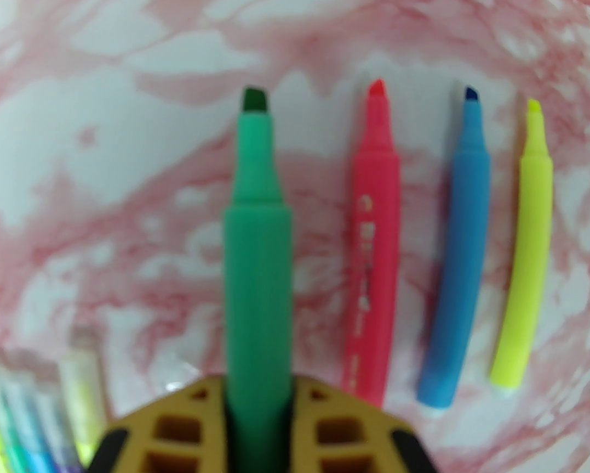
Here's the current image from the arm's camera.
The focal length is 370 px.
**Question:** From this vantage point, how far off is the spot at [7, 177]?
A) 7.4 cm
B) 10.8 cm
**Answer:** B)

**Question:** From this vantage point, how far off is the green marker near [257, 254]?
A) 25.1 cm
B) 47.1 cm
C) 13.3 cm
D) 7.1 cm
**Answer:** D)

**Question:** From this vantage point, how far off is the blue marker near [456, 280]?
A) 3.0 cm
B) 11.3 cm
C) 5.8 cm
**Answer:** B)

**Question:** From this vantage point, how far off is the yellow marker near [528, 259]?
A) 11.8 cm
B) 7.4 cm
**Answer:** A)

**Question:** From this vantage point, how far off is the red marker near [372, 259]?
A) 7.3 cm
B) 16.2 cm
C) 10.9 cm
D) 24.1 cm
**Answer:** C)

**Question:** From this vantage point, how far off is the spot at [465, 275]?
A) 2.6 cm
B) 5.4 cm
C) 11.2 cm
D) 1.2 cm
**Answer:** C)

